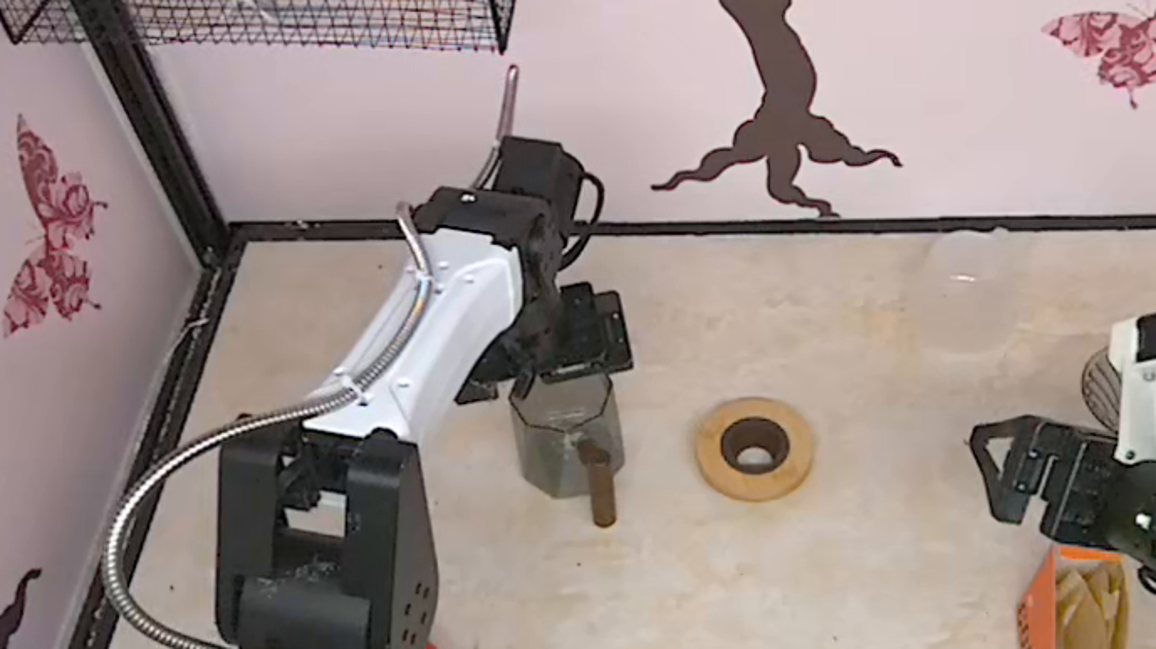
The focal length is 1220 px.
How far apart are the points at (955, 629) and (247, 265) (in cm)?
76.1
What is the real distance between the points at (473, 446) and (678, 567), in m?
0.213
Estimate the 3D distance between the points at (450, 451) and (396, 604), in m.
0.478
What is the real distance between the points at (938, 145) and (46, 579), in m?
0.888
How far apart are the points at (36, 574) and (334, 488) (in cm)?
52.6
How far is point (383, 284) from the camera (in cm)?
119.5
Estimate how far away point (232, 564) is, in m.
0.582
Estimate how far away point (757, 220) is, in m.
1.252
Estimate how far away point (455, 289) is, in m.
0.680
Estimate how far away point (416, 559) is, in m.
0.600
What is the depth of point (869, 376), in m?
1.117
